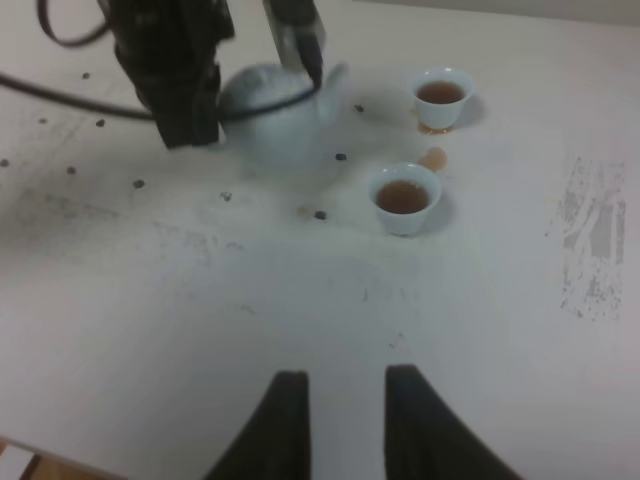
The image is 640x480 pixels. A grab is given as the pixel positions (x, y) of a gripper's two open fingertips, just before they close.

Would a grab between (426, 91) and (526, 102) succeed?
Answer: No

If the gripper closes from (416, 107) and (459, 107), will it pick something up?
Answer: No

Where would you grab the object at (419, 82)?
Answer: [[395, 106], [481, 113]]

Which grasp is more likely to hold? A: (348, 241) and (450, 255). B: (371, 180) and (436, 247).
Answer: B

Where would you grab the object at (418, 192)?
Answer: [[353, 208], [451, 215]]

